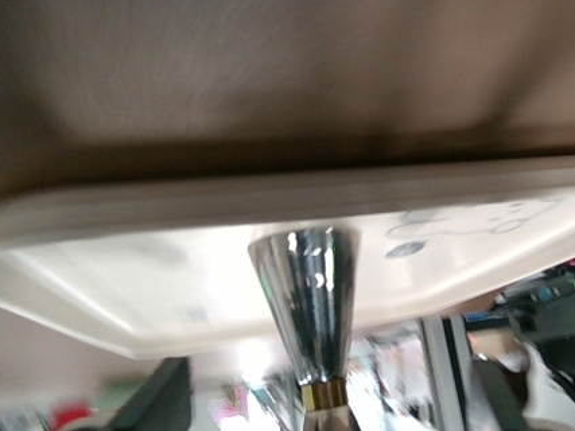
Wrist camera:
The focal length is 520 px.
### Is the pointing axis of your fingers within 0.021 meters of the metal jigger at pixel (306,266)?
no

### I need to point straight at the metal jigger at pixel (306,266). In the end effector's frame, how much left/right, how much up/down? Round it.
left: 0.01 meters and up: 0.04 meters

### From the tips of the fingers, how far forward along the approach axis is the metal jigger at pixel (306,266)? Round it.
0.01 meters

